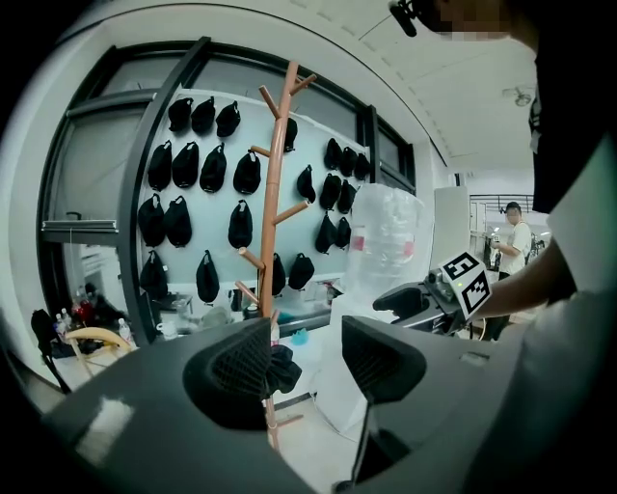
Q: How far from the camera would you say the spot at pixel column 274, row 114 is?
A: 30.0 cm
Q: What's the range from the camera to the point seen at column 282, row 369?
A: 31.2 cm
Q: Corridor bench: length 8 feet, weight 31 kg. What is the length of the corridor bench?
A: 8 feet
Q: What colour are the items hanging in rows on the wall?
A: Black
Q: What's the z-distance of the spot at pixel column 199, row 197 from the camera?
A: 67.3 cm
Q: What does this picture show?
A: A fisheye view of a bright room where grippers are held near a wooden stand, with rows of black caps or pouches hanging on the wall behind and people to the right.
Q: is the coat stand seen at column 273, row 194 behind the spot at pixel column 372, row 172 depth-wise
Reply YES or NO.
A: NO
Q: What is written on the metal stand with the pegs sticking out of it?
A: The stand with pegs looks like wood rather than metal, and no writing can be seen on it.
